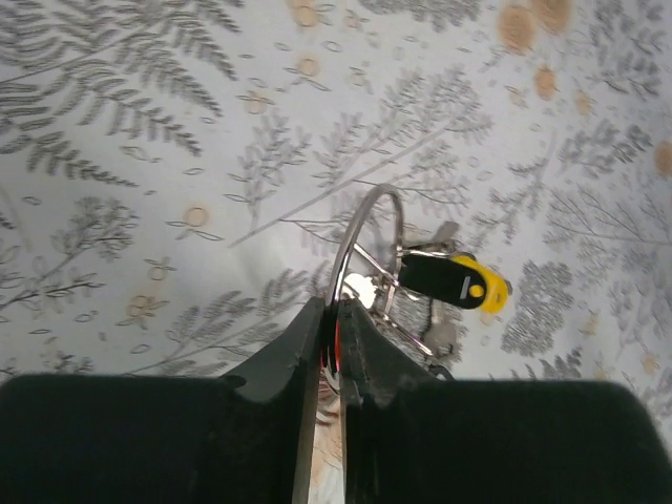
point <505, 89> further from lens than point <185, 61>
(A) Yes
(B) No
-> (A) Yes
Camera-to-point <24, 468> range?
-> 2.9 centimetres
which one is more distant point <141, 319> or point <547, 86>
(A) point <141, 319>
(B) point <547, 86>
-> (B) point <547, 86>
